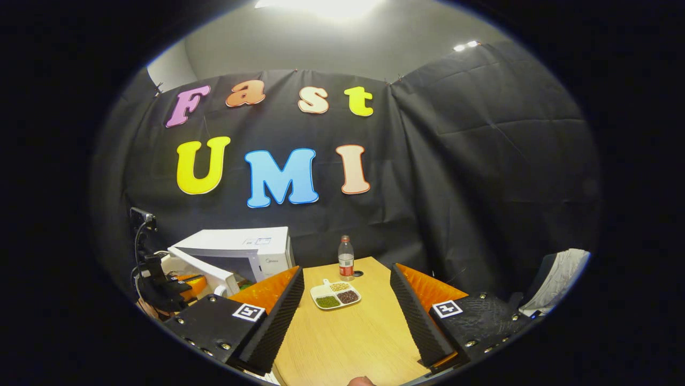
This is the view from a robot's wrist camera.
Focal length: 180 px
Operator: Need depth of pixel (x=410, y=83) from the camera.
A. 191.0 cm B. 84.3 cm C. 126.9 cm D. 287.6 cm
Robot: B.
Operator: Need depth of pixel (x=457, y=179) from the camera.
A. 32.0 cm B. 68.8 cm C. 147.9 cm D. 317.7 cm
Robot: B.
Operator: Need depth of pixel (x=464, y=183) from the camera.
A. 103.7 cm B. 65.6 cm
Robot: B.
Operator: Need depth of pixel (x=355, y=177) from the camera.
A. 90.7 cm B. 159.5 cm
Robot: A.
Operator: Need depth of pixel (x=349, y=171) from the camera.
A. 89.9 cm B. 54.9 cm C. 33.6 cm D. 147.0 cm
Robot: A.
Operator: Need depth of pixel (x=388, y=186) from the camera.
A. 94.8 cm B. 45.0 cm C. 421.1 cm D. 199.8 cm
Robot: A.
